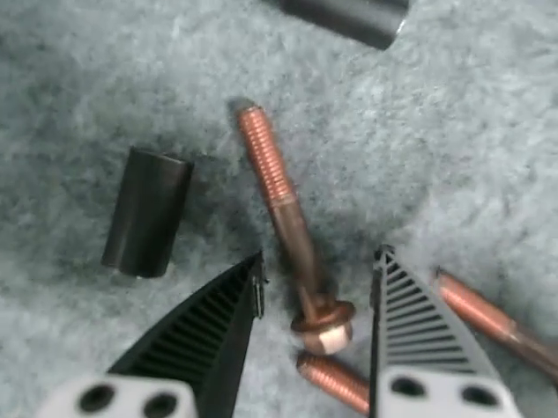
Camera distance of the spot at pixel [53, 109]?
0.113m

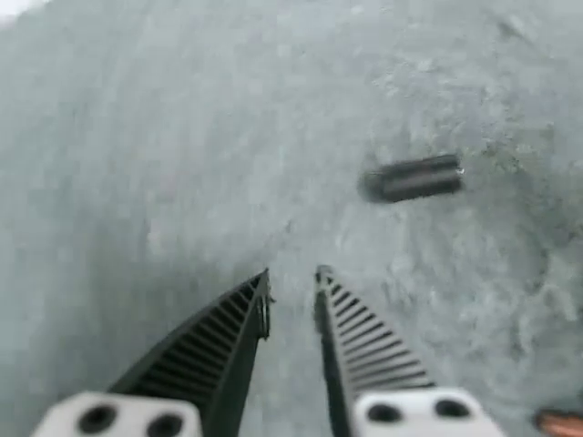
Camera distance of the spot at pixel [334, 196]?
0.210m

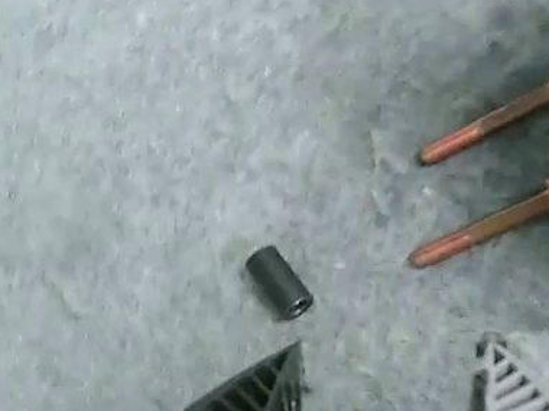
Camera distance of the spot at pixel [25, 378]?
0.372m

